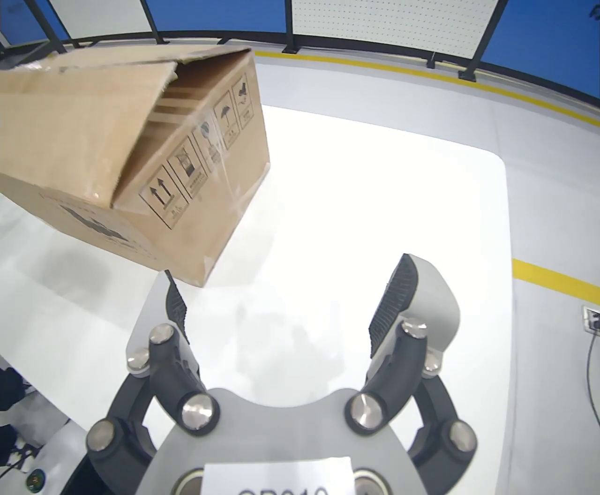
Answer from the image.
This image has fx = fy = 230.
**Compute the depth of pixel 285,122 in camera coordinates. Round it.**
18 in from the camera.

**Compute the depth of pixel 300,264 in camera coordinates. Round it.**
12 in from the camera.

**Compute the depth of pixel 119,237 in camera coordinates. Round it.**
9 in from the camera.

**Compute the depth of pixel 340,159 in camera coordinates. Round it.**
15 in from the camera.

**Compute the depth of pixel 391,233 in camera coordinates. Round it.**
12 in from the camera.

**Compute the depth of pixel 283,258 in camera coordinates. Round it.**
12 in from the camera.

